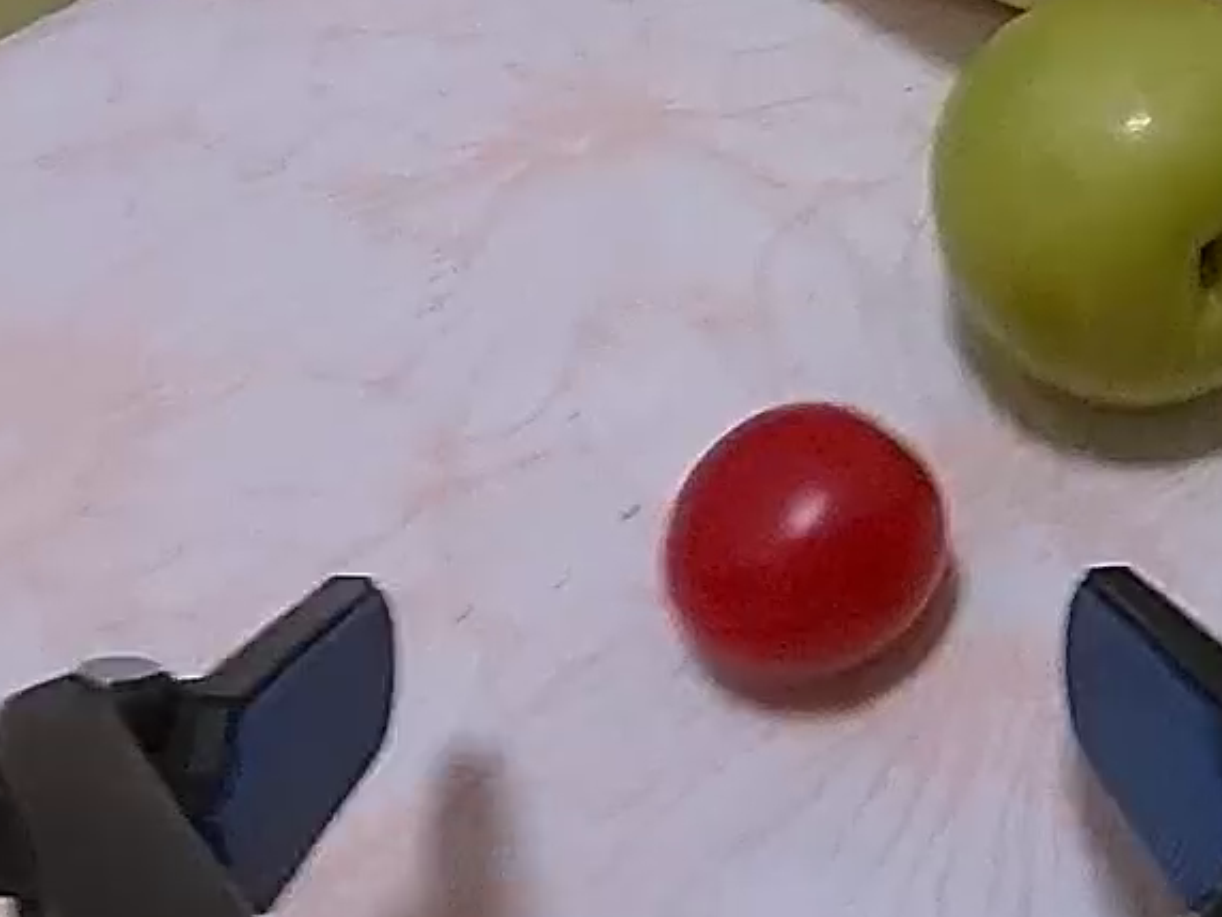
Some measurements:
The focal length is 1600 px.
how wide would u say the small red cherry tomato at <810, 531> is
0.033m
How much is the distance from the round green apple at <1141, 231> to the small red cherry tomato at <810, 531>?
1: 0.052m
2: 0.111m
1
Estimate the camera's range to the round green apple at <1141, 231>.
1: 0.085m
2: 0.183m
3: 0.058m
4: 0.124m
2
